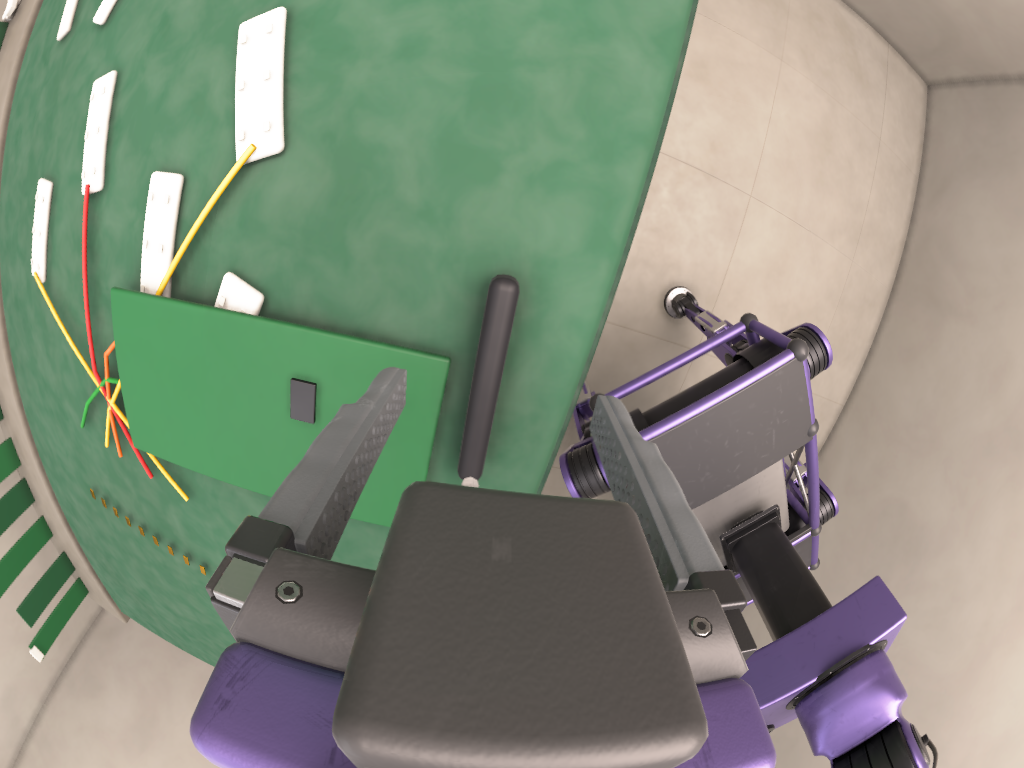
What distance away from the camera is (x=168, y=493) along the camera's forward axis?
0.357 metres

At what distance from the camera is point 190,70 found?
18.0 cm

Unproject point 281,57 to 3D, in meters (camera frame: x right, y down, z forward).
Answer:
(-0.168, -0.238, 0.185)

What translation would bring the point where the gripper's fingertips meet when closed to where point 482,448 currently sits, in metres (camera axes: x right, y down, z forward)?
(-0.017, 0.041, 0.121)

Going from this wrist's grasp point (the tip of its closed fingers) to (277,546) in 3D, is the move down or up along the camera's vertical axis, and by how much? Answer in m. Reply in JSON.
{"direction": "down", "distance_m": 0.026}

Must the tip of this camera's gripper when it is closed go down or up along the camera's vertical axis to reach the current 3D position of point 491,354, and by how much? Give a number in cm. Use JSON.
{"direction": "up", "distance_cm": 2.6}

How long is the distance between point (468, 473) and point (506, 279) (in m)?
0.147

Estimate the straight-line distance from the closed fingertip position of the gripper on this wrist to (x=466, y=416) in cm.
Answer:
12.0

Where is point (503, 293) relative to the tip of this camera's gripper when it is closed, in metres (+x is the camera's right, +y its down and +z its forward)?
(-0.001, -0.063, 0.074)

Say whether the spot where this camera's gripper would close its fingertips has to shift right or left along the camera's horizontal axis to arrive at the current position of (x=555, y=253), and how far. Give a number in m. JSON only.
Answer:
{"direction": "right", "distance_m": 0.034}

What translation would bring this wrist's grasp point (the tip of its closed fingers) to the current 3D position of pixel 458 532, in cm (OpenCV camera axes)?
(-0.1, 1.0, -12.7)

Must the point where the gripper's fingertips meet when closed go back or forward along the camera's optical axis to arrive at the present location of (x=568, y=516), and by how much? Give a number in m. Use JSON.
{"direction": "back", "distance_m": 0.122}

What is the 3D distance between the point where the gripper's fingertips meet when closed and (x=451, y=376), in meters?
0.134

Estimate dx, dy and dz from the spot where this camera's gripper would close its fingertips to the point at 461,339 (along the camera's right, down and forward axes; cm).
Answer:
(-3.2, -3.9, 11.5)

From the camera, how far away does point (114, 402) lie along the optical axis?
0.287m

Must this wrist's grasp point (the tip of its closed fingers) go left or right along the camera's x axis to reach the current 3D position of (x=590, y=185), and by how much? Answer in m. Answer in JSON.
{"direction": "right", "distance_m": 0.057}

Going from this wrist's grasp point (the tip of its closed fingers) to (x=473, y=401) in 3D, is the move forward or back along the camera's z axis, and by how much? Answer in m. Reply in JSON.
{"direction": "forward", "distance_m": 0.106}

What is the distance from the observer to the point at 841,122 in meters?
0.778

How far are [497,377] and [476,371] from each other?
1.5 cm
